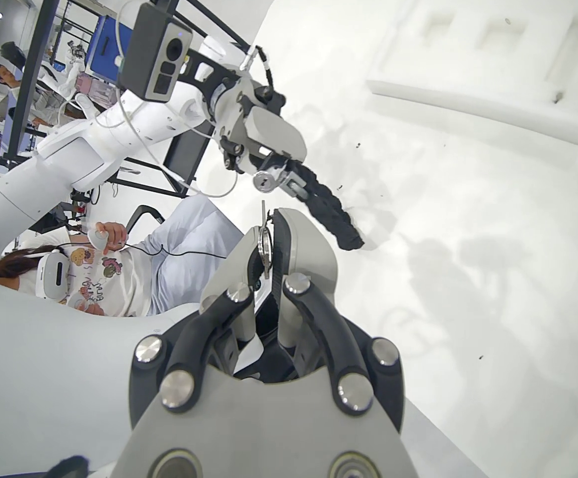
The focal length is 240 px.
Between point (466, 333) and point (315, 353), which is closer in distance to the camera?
point (315, 353)

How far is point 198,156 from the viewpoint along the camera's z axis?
1.112 m

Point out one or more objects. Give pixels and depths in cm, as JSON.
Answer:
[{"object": "key", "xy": [264, 240], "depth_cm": 11.1}]

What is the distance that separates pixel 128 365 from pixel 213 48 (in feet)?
1.500

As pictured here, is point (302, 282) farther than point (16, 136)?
No

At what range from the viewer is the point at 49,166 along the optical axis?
1.192 feet

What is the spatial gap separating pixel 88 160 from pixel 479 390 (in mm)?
696

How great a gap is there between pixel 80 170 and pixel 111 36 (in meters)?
1.908

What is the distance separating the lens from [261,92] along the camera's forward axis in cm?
21.4

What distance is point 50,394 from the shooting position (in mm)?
231

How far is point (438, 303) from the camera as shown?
1.131 feet

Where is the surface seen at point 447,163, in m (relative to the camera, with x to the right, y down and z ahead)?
(0.233, -0.110, 0.347)

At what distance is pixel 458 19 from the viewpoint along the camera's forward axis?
31.3cm

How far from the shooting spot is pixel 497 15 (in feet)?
0.932

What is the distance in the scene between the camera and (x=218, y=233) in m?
0.821

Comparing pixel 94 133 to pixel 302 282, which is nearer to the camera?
pixel 302 282

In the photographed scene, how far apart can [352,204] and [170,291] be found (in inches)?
29.09

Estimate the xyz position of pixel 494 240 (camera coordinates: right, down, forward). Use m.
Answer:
(0.268, 0.003, 0.310)
